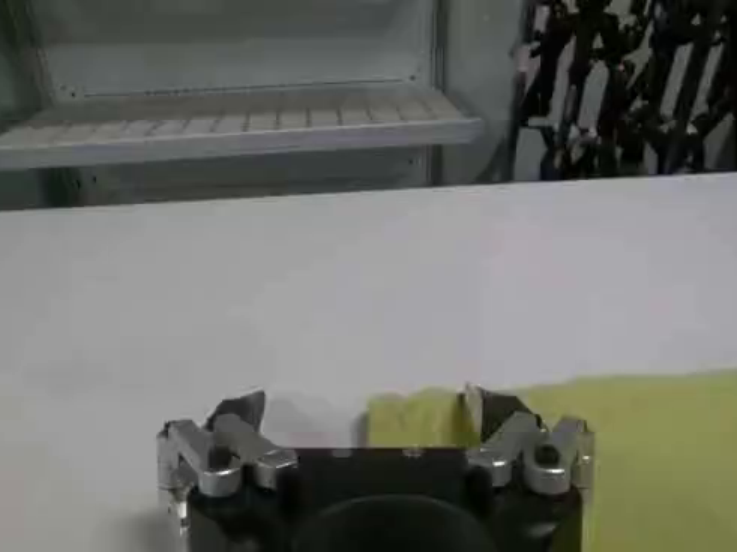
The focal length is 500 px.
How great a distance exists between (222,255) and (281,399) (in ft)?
0.505

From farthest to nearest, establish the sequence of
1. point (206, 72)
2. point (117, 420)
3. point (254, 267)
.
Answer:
point (206, 72)
point (254, 267)
point (117, 420)

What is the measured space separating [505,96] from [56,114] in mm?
882

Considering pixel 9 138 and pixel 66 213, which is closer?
pixel 66 213

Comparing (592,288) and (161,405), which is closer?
(161,405)

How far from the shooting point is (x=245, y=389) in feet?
0.777

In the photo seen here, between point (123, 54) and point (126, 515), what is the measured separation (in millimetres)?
1154

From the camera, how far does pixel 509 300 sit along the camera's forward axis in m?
0.303

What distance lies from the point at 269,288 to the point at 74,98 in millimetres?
1063

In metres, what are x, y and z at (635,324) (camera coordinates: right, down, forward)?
(0.148, 0.027, 0.283)

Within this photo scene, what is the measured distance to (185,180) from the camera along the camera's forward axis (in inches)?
46.48

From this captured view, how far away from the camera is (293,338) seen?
0.270 m

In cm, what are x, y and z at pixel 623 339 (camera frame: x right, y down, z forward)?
(13.5, 3.4, 27.1)

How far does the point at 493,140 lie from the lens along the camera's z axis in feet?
2.769

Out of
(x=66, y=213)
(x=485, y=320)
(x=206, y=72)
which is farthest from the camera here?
(x=206, y=72)

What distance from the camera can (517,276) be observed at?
327mm

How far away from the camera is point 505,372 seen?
248 mm

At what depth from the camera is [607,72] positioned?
3.030 feet

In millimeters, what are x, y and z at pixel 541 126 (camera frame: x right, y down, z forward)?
(390, -339, 1152)

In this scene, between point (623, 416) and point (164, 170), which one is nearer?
point (623, 416)

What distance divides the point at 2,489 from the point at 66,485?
2.5 cm

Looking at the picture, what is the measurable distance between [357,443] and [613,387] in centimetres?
12.4

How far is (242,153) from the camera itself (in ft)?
2.758
